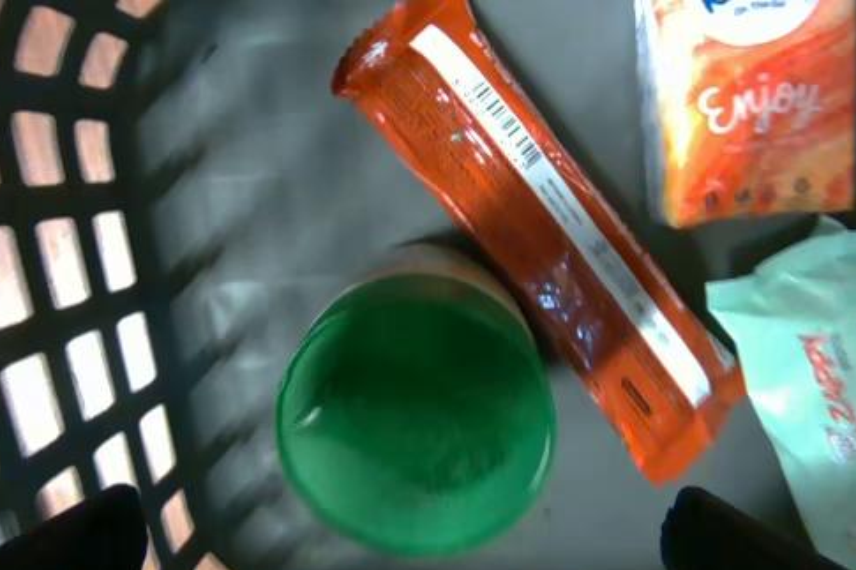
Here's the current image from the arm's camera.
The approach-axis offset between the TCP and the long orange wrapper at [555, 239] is 0.104 metres.
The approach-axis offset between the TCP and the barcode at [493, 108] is 0.113 metres.
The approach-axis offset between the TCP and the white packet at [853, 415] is 0.079 metres.
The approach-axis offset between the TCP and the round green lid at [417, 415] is 0.036 metres.
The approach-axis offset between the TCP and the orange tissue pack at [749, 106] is 0.099 metres.
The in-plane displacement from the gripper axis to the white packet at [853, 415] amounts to 0.146 metres right and 0.036 metres down.
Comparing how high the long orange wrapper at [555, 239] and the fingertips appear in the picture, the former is higher.
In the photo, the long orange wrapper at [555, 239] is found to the right of the gripper.
